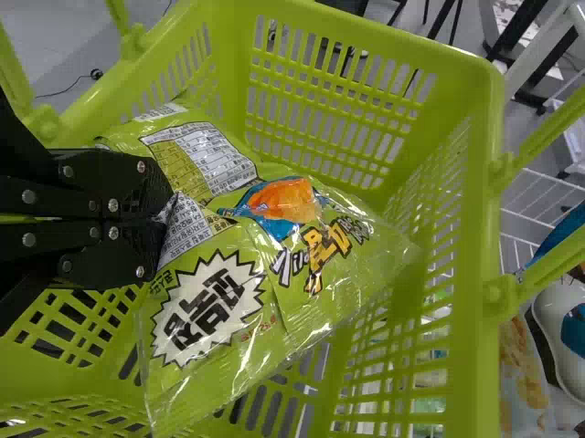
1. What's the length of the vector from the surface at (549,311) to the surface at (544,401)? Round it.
around 8 cm
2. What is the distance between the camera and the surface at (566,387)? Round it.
around 31 cm
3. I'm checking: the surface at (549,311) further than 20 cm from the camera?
yes
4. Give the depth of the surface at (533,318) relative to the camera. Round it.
around 35 cm
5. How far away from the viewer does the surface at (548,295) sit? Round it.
around 34 cm
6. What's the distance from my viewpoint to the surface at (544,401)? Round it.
around 32 cm
